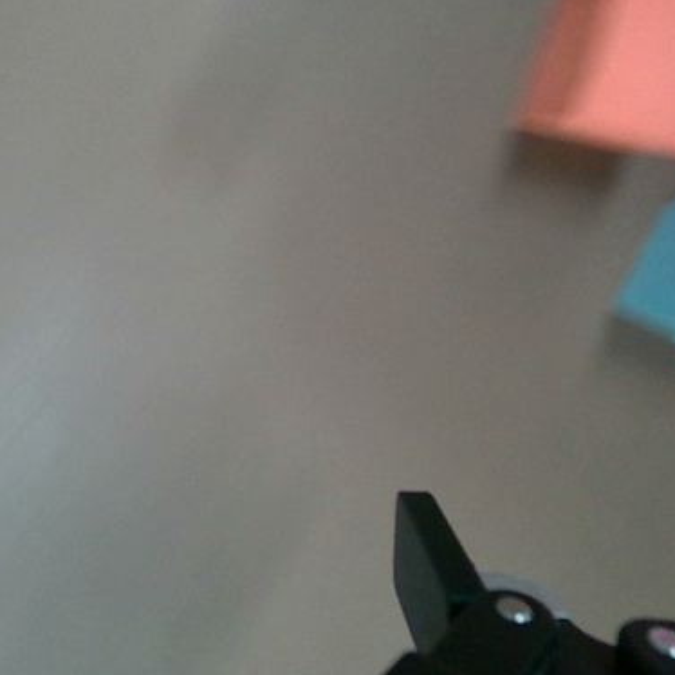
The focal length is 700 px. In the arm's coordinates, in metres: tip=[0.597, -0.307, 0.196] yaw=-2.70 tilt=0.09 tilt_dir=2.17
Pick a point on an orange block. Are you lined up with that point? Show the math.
Orange block: pixel (645, 44)
Spot straight below the gripper: (209, 316)
Error right in the image ~ 0.175 m
Error up in the image ~ 0.123 m
Image right, in the arm's axes = (cos(yaw), sin(yaw)) = (cos(-2.70), sin(-2.70)) = (-0.904, -0.427)
Image up, in the arm's axes = (-sin(yaw), cos(yaw)) = (0.427, -0.904)
Move = error right * image right + error up * image up = 0.175 * (-0.904, -0.427) + 0.123 * (0.427, -0.904) = (-0.106, -0.186) m
Target = tip + move = (0.597, -0.307) + (-0.106, -0.186) = (0.491, -0.493) m
Length of the move = sqrt((-0.106)**2 + (-0.186)**2) = 0.214 m
Lined up (within 0.02 m)? 0.214 >= 0.02, so no
